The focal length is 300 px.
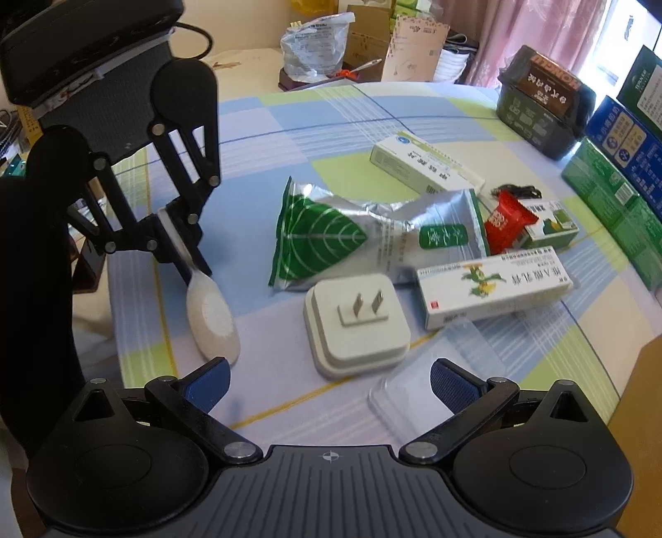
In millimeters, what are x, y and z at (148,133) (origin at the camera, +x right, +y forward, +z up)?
(-101, 135, 85)

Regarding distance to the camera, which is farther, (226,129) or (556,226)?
(226,129)

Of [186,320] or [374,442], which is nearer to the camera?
[374,442]

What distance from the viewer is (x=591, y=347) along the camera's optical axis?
0.235m

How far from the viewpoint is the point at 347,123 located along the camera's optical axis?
0.370 meters

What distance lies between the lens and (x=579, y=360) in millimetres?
226

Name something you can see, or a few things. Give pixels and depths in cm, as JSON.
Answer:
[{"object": "white plug adapter", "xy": [357, 327], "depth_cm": 18.6}]

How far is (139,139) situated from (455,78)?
1635mm

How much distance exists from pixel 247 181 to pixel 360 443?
0.815 ft

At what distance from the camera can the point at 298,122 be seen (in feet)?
1.165

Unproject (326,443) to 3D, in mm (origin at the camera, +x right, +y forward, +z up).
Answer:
(-2, 172, -95)

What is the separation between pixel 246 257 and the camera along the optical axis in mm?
236

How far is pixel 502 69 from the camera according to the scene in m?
0.406

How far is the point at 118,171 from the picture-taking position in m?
0.273

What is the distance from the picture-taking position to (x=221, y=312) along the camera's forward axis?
0.188 metres

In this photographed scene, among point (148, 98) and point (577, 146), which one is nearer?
point (148, 98)

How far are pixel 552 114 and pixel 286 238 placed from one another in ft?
1.660

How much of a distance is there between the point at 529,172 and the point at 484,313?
329 millimetres
